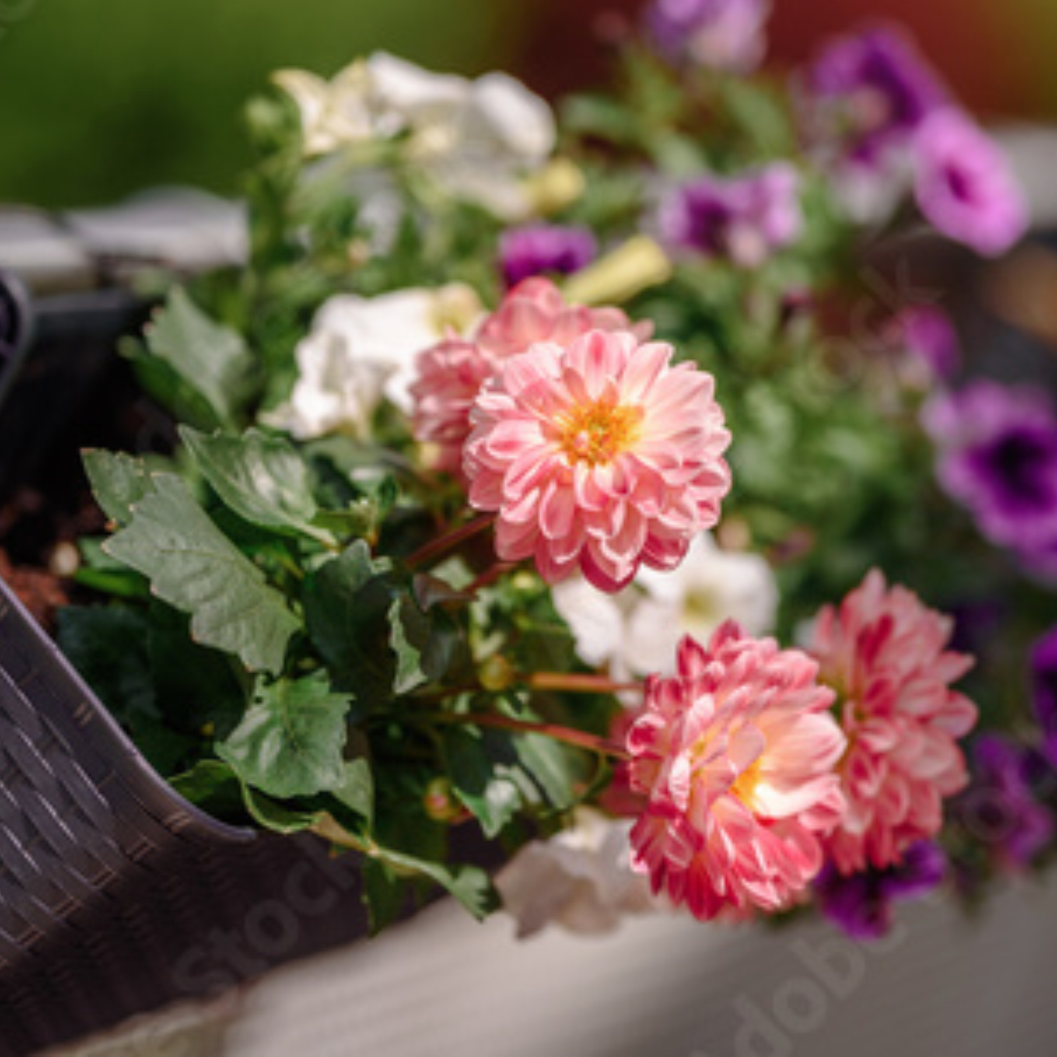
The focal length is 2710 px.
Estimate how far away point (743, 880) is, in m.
0.631
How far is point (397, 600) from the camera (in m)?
0.646
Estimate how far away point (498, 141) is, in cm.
83.7
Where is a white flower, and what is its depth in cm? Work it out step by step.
Location: (435, 124)
Edges: (274, 78), (547, 159)
Apparent size = sqrt((547 - 274)**2 + (159 - 78)**2) = 285 px
True size ~ 8.7 cm
Distance from the camera = focal length * true size / apparent size = 2710 * 8.7 / 285 = 82.7 cm
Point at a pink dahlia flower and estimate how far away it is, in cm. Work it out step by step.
Location: (894, 719)
Edges: (876, 572), (897, 862)
Apparent size = sqrt((897 - 876)**2 + (862 - 572)**2) = 291 px
True size ~ 7.4 cm
Distance from the camera = focal length * true size / apparent size = 2710 * 7.4 / 291 = 68.9 cm
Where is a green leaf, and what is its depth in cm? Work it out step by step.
Location: (204, 575)
Edges: (138, 502), (281, 666)
Apparent size = sqrt((281 - 138)**2 + (666 - 502)**2) = 218 px
True size ~ 5.1 cm
Distance from the camera = focal length * true size / apparent size = 2710 * 5.1 / 218 = 63.4 cm
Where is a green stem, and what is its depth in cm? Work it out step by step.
Location: (540, 729)
Edges: (439, 715), (628, 754)
Apparent size = sqrt((628 - 439)**2 + (754 - 715)**2) = 193 px
True size ~ 4.8 cm
Distance from the camera = focal length * true size / apparent size = 2710 * 4.8 / 193 = 67.4 cm
